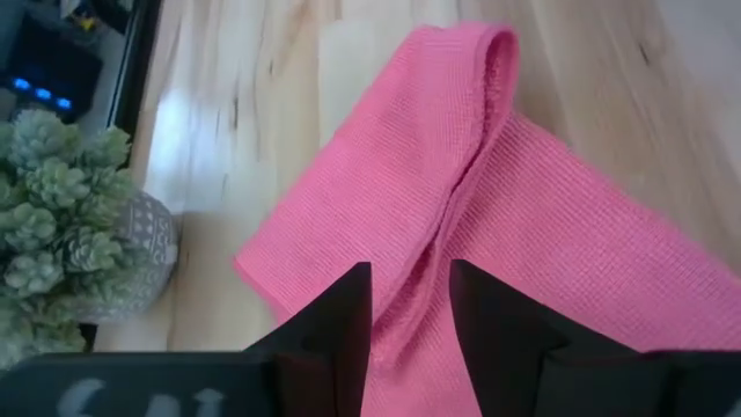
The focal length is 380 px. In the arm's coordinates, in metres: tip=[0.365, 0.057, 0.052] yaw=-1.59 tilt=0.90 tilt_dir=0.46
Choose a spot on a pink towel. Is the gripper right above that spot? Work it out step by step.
Pink towel: at (438, 183)
Going straight down, the gripper lands at: (469, 307)
Error right in the picture ≈ -0.001 m
Error up in the picture ≈ 0.048 m
Picture right, in the arm's axes = (cos(yaw), sin(yaw)) = (cos(-1.59), sin(-1.59)) = (-0.019, -1.000)
Picture up, in the arm's axes = (-sin(yaw), cos(yaw)) = (1.000, -0.019)
Move = error right × picture right + error up × picture up = -0.001 × (-0.019, -1.000) + 0.048 × (1.000, -0.019) = (0.048, 0.000) m
Target = tip + move = (0.365, 0.057) + (0.048, 0.000) = (0.413, 0.057) m
Distance to move = √(0.048² + 0.000²) = 0.048 m
Lined up (within 0.02 m)? 0.048 ≥ 0.02, so no
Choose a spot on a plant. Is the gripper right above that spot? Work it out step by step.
Plant: at (71, 264)
Going straight down, the gripper lands at: (469, 307)
Error right in the picture ≈ -0.168 m
Error up in the picture ≈ 0.023 m
Picture right, in the arm's axes = (cos(yaw), sin(yaw)) = (cos(-1.59), sin(-1.59)) = (-0.019, -1.000)
Picture up, in the arm's axes = (-sin(yaw), cos(yaw)) = (1.000, -0.019)
Move = error right × picture right + error up × picture up = -0.168 × (-0.019, -1.000) + 0.023 × (1.000, -0.019) = (0.026, 0.168) m
Target = tip + move = (0.365, 0.057) + (0.026, 0.168) = (0.391, 0.225) m
Distance to move = √(0.026² + 0.168²) = 0.170 m
Lined up (within 0.02 m)? 0.170 ≥ 0.02, so no
